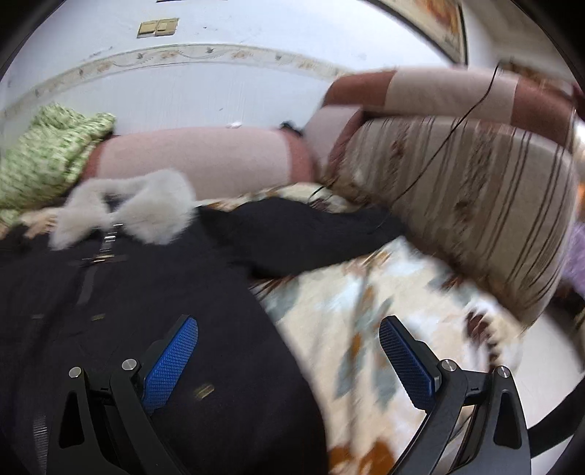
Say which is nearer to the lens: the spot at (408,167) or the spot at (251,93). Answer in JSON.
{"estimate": "spot at (408,167)"}

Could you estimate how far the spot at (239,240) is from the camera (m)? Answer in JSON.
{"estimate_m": 0.317}

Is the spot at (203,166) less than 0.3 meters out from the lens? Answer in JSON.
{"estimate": false}

